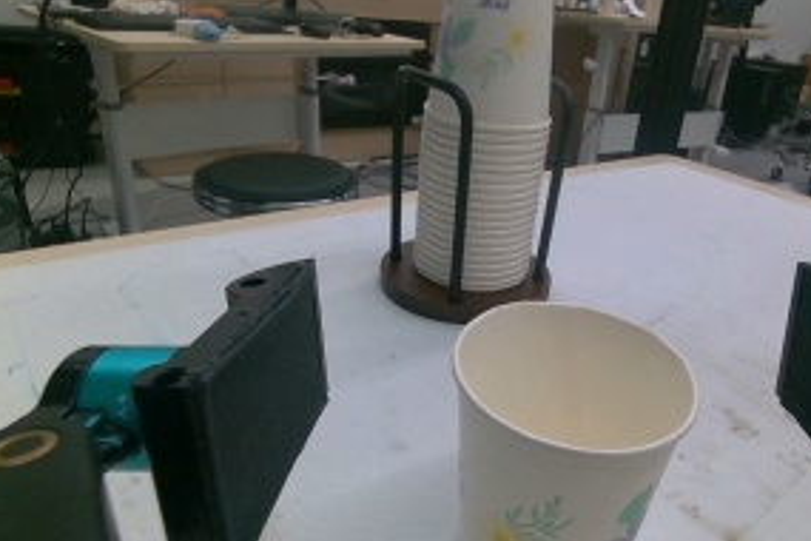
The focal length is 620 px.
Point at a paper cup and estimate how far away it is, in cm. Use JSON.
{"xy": [576, 382], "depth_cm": 21.0}
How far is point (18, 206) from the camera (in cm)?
142.3
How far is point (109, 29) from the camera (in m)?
1.29
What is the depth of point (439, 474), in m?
0.24
